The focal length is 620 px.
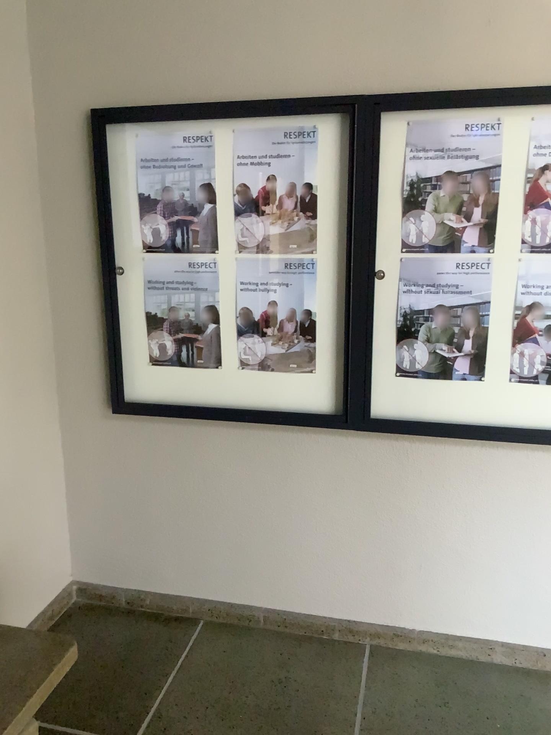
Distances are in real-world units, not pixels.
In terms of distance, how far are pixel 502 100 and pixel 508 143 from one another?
13cm

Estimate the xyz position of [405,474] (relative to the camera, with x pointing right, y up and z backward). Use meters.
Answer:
(0.48, -0.42, -2.26)

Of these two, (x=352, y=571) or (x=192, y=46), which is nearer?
(x=192, y=46)

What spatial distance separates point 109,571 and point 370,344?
151cm

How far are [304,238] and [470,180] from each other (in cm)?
57

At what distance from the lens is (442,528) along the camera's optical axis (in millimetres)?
2262

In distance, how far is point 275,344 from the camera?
7.41 feet

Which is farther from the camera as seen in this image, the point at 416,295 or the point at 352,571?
the point at 352,571

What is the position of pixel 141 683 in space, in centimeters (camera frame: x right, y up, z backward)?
(-47, -114, -217)

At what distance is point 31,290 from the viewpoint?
7.50 feet

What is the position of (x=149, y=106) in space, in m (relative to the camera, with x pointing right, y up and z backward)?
(-0.44, 0.89, -2.17)

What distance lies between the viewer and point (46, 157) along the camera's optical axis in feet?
7.54

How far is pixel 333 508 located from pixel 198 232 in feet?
3.77

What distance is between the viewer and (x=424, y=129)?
1976 mm

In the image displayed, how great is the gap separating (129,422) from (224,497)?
48cm

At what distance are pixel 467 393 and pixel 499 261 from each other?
1.51 ft

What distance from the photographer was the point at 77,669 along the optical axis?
2.23 m

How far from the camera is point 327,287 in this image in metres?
2.17

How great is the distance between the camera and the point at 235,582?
252 cm

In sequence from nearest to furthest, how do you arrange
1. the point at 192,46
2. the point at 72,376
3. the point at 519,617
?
the point at 192,46 < the point at 519,617 < the point at 72,376

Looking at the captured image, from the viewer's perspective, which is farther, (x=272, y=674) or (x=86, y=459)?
(x=86, y=459)

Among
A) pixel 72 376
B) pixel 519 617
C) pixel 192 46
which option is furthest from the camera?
pixel 72 376

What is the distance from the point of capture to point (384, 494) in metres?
2.29
